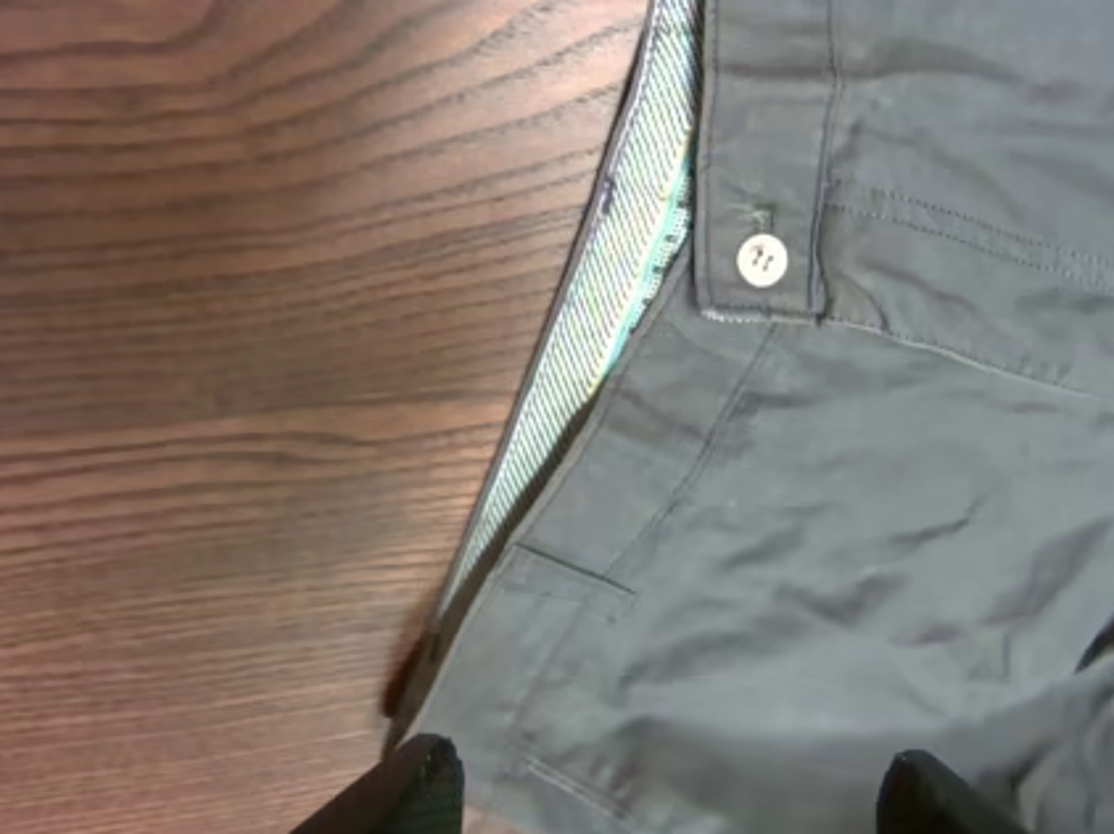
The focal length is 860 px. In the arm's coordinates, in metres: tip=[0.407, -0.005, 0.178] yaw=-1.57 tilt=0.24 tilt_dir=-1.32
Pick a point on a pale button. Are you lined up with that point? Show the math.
Pale button: pixel (758, 257)
Where the gripper would land: (530, 358)
Gap right in the image ≈ 0.069 m
Gap up in the image ≈ 0.030 m
Image right, in the arm's axes = (cos(yaw), sin(yaw)) = (cos(-1.57), sin(-1.57)) = (0.001, -1.000)
Image up, in the arm's axes = (-sin(yaw), cos(yaw)) = (1.000, 0.001)
Move = gap right × image right + gap up × image up = 0.069 × (0.001, -1.000) + 0.030 × (1.000, 0.001) = (0.030, -0.069) m
Target = tip + move = (0.407, -0.005) + (0.030, -0.069) = (0.437, -0.074) m
Length of the move = √(0.030² + (-0.069)²) = 0.075 m
Lined up (within 0.02 m)? 0.075 ≥ 0.02, so no
